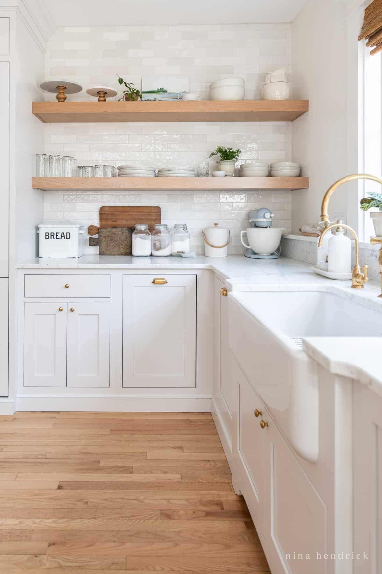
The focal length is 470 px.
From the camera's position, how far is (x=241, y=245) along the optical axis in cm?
369

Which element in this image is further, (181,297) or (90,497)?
(181,297)

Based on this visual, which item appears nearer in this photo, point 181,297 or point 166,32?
point 181,297

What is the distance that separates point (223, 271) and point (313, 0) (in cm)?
200

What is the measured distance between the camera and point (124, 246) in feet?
11.6

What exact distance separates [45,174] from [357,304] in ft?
8.14

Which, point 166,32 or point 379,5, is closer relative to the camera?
point 379,5

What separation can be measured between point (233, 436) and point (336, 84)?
207cm

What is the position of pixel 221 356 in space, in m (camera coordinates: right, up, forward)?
(0.17, -0.39, 2.61)

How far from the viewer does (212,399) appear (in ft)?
9.64

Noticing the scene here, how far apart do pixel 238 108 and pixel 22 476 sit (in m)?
2.64

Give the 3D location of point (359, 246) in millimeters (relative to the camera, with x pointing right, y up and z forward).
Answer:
(830, 199, 2322)

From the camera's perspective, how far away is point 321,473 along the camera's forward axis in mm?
903

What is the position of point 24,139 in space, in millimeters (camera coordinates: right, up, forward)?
(-1093, 971, 3100)

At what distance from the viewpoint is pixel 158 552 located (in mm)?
1640

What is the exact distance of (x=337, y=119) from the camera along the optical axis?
2.73 meters

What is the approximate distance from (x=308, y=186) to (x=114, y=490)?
7.56 ft

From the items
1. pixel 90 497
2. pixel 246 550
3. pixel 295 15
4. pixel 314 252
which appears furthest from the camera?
pixel 295 15

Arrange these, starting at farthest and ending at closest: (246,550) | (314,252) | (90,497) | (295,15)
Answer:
(295,15), (314,252), (90,497), (246,550)

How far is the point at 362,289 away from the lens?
1.83m

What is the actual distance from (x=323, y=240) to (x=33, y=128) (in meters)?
2.16

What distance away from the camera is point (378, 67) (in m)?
2.42

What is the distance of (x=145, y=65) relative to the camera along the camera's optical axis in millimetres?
3584
